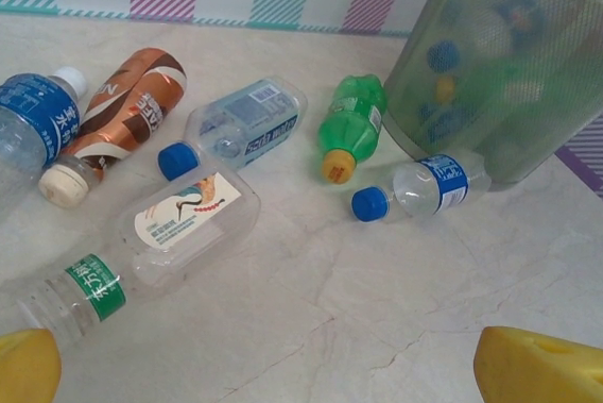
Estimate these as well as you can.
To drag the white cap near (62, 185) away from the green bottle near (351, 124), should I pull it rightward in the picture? no
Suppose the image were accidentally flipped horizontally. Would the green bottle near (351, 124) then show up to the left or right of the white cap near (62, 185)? left
